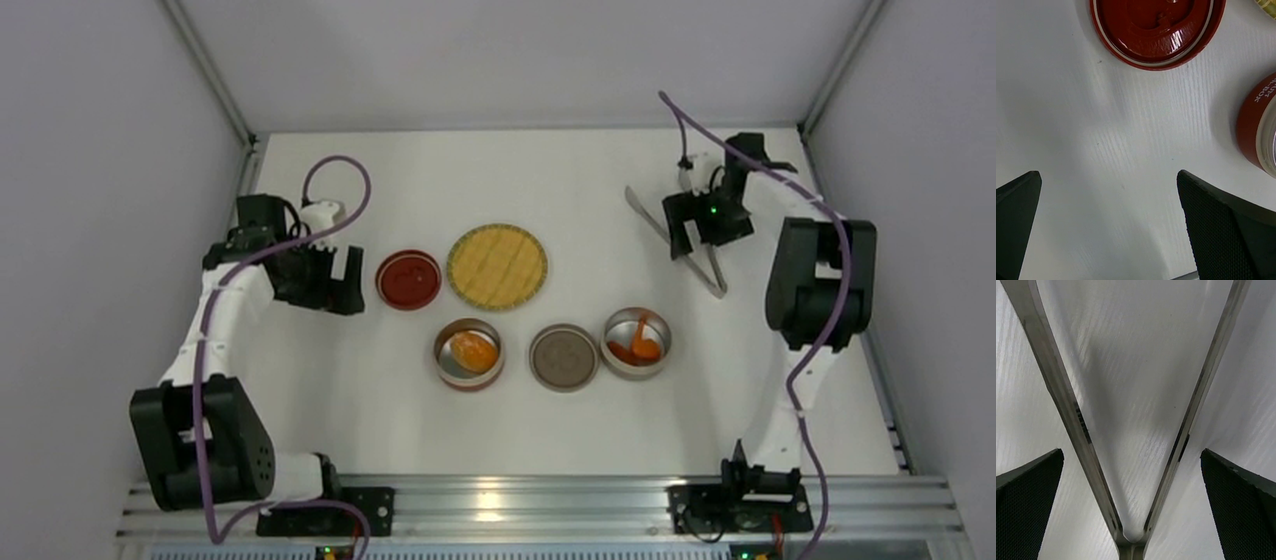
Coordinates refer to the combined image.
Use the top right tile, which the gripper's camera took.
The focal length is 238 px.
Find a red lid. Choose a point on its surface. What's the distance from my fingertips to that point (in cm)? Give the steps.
Where the fingertips would meet: at (1107, 176), depth ≈ 14.9 cm
Red lid: at (1151, 30), depth ≈ 21.1 cm
Forward = object depth - fingertip depth = 21.1 - 14.9 = 6.2 cm
Right of the fingertips ≈ 4.0 cm
Down from the fingertips ≈ -12.2 cm
Distance = sqrt(forward^2 + right^2 + down^2) = sqrt(6.2^2 + 4.0^2 + (-12.2)^2) = 14.3 cm
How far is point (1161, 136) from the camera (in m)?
0.255
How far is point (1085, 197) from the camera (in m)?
0.268
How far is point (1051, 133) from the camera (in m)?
0.239
